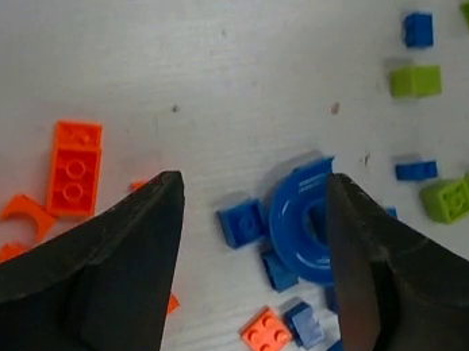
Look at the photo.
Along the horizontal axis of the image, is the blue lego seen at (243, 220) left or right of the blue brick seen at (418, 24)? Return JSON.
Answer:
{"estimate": "left"}
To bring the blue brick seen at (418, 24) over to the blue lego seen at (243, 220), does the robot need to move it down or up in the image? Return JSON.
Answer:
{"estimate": "down"}
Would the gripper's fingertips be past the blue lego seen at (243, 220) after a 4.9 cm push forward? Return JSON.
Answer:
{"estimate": true}
